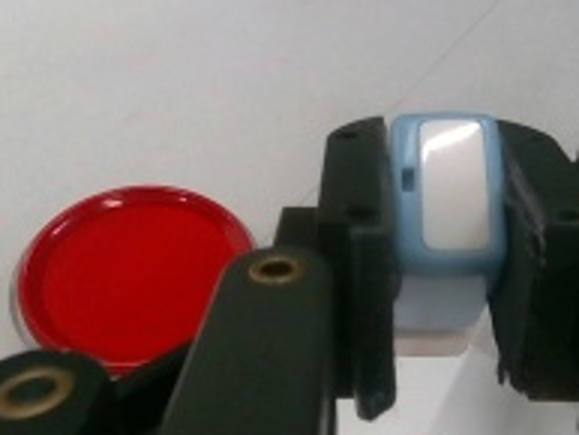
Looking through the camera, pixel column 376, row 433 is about 20.7 cm away.
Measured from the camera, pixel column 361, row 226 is 8.3 cm away.
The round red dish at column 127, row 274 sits 22.8 cm from the camera.
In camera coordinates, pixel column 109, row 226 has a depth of 24.0 cm.
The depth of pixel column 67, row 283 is 22.5 cm.
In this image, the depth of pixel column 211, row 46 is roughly 33.5 cm.
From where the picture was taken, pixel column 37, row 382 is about 6.6 cm away.
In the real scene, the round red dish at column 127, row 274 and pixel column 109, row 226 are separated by 2.2 cm, point to point.
